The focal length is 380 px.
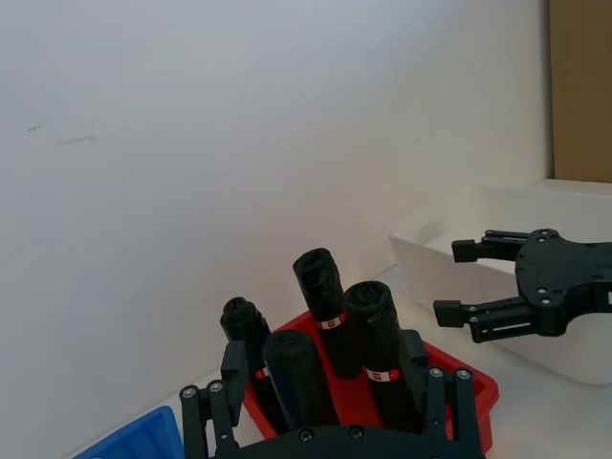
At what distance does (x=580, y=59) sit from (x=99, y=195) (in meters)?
0.865

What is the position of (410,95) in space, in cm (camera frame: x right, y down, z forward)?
(17.4, -21.8, 63.3)

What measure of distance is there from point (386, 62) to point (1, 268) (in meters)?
0.581

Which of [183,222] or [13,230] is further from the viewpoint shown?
[183,222]

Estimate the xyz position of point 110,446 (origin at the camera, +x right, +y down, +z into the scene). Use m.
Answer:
(-0.195, 0.219, 0.368)

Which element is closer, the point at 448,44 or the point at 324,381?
the point at 324,381

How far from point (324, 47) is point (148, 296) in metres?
0.420

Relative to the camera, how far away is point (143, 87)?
17.27 inches

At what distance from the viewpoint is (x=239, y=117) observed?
0.499 meters

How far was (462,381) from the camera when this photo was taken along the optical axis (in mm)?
156

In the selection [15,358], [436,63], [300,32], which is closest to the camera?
[15,358]

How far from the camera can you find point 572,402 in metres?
0.355

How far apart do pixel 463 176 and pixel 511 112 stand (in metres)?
0.183

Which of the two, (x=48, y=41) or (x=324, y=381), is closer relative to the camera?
(x=324, y=381)

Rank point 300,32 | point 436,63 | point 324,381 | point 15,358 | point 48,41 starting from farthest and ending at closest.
1. point 436,63
2. point 300,32
3. point 15,358
4. point 48,41
5. point 324,381

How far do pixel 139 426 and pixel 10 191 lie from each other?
0.280 metres

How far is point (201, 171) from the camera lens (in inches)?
19.16

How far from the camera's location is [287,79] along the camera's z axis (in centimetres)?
52.2

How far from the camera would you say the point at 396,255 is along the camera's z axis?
20.97 inches

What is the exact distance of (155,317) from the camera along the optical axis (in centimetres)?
48.7

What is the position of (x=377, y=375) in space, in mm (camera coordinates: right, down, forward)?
(60, 131, 325)

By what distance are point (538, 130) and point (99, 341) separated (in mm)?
914

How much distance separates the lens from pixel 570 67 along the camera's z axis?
73.8 centimetres
